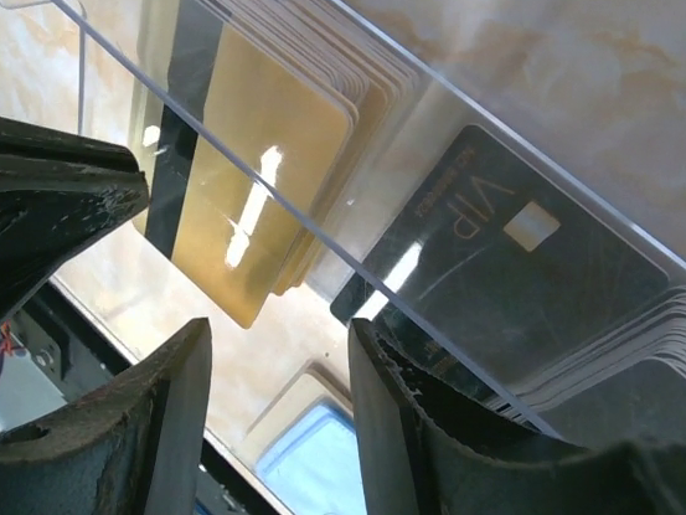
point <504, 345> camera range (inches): 6
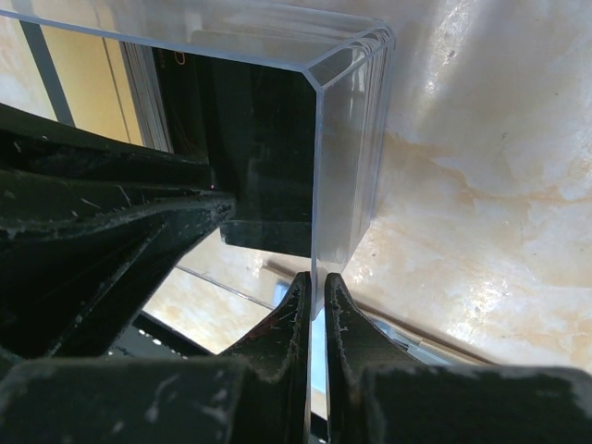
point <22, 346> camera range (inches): 4
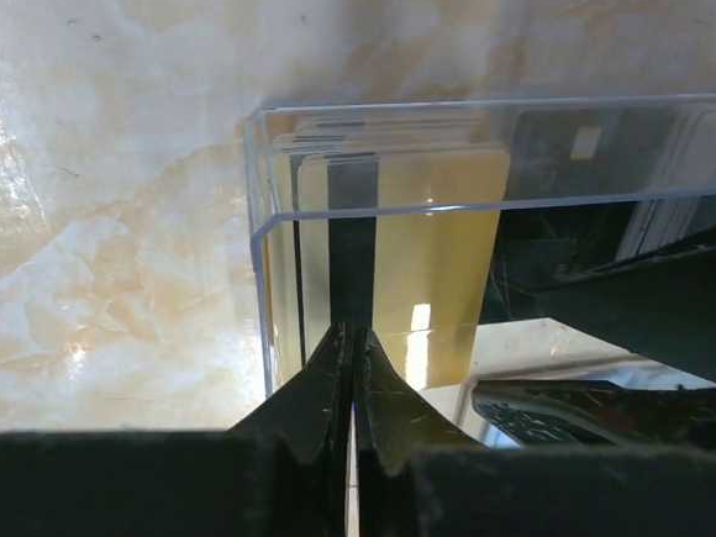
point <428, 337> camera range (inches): 7
